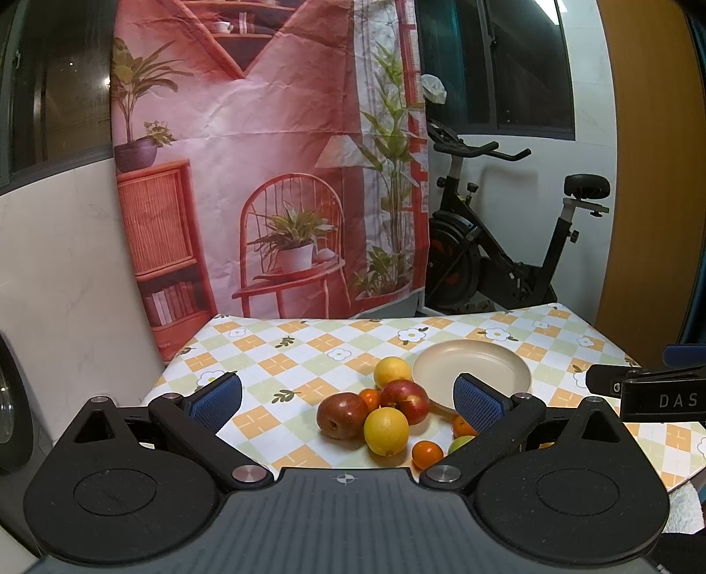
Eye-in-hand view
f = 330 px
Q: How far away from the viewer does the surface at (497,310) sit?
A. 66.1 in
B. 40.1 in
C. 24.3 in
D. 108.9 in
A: A
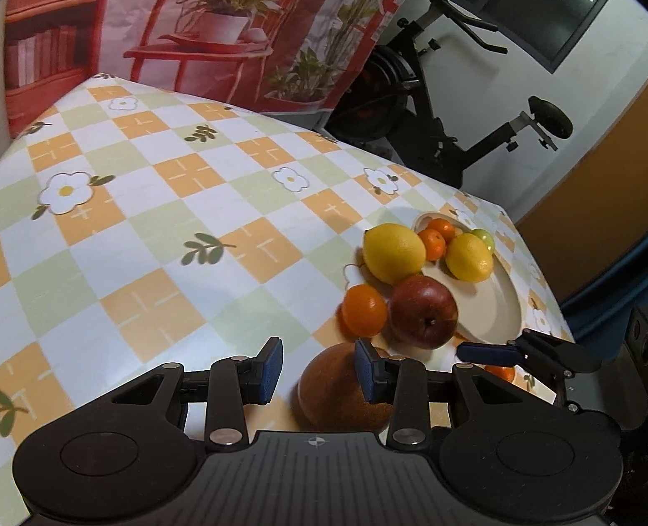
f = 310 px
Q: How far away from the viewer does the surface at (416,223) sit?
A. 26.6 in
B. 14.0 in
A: B
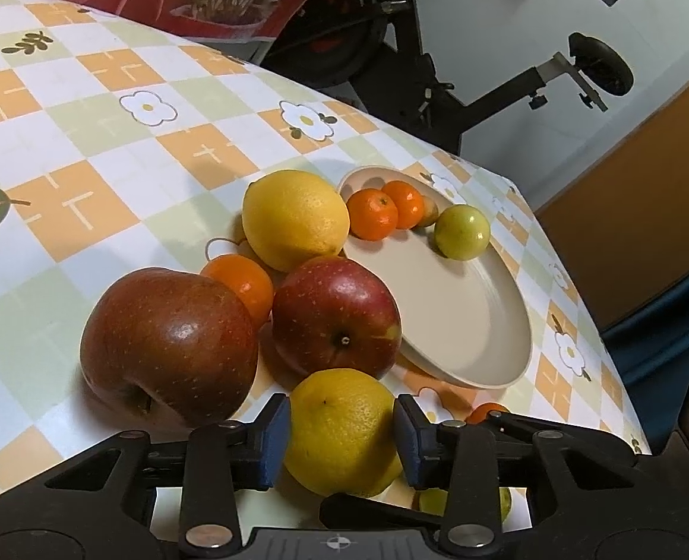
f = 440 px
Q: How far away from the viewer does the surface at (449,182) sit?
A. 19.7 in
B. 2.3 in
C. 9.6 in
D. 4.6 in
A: A
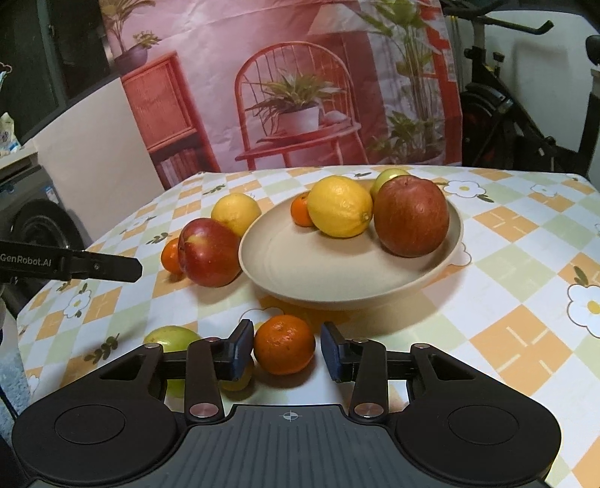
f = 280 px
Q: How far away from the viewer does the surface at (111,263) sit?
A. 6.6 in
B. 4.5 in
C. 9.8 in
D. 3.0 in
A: A
